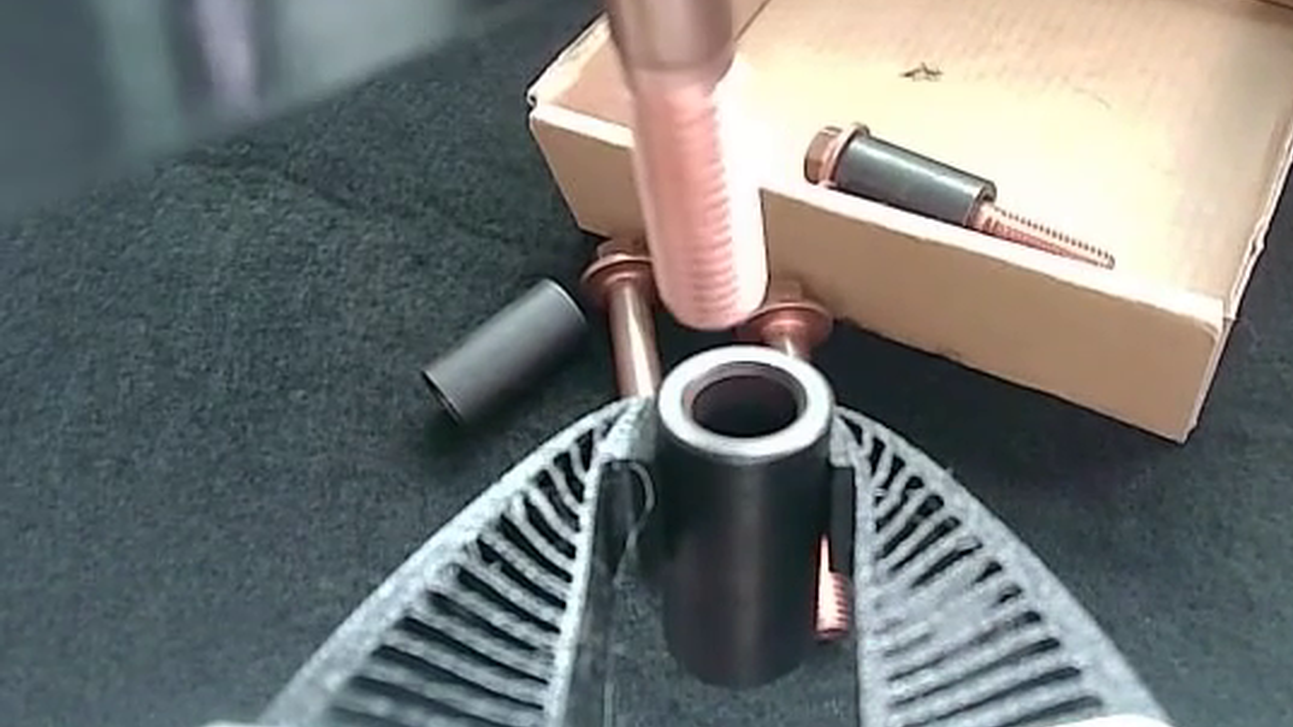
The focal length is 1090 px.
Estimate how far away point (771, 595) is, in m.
0.118
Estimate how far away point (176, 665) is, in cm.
22.6
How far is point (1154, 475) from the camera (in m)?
0.225
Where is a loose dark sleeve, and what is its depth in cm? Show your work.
Location: (506, 355)
Endpoints: (443, 405), (576, 301)
Apparent size = sqrt((576 - 443)**2 + (405 - 301)**2) = 169 px
Physical size ~ 3.8 cm
Distance from the camera = focal length * physical size / apparent size = 1090 * 3.8 / 169 = 24.5 cm
